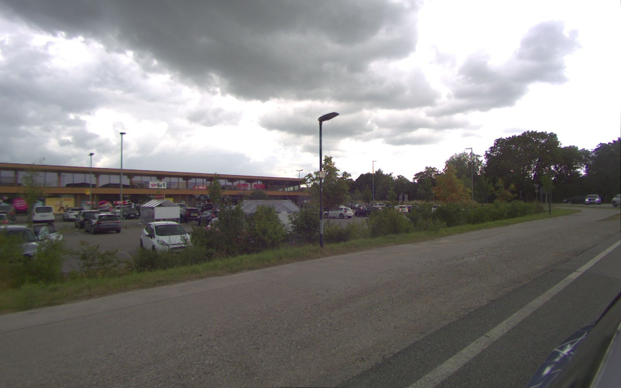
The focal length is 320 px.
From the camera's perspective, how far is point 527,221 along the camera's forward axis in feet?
62.7

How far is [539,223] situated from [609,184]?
70872mm

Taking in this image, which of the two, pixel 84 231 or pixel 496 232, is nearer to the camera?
pixel 496 232

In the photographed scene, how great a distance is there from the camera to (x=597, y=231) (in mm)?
12881

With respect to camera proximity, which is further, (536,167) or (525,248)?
(536,167)

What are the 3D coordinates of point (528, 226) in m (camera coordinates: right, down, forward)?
(11.20, 1.78, 16.19)

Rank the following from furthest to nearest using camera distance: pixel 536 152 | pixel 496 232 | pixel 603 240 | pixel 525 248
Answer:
pixel 536 152 → pixel 496 232 → pixel 603 240 → pixel 525 248

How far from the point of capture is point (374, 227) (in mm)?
16633

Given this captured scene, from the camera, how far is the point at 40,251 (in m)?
7.40

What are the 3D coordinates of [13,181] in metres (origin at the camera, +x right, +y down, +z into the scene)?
(-49.44, -1.38, 54.13)

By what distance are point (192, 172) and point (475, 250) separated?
6953cm

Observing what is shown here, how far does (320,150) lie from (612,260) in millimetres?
7520

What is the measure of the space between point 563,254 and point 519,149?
253 feet

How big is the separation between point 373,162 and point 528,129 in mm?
47175

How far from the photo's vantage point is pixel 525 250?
8.85 metres

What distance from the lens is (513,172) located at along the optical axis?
71.8 m

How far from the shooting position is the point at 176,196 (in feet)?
212

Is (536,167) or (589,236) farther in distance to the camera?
(536,167)

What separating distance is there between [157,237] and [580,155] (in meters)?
89.5

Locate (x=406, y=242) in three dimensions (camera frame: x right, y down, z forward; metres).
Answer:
(3.51, 1.77, 11.26)

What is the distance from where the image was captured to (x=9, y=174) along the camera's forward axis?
177 ft

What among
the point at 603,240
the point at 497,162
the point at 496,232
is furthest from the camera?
the point at 497,162

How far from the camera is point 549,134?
242ft
